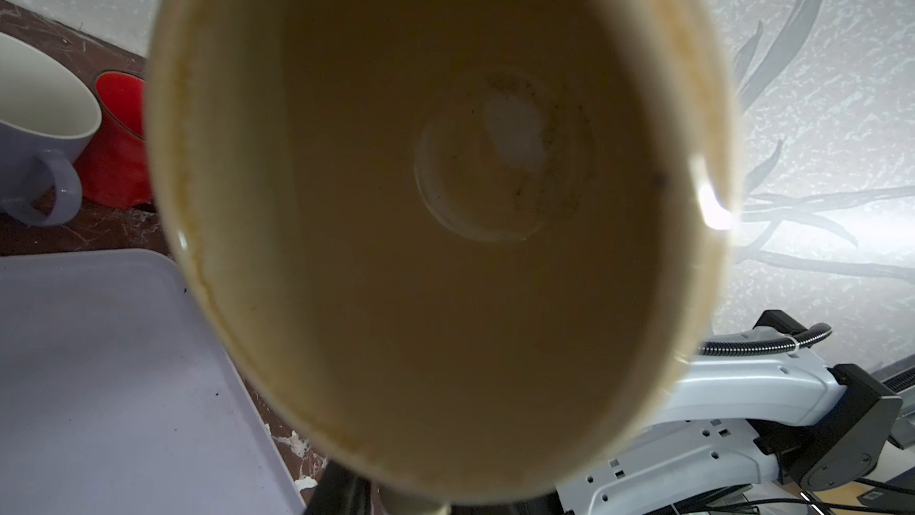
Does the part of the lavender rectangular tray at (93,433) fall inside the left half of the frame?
yes
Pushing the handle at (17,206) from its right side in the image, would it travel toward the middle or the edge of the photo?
the edge
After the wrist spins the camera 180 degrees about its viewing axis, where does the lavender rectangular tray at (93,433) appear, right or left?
right
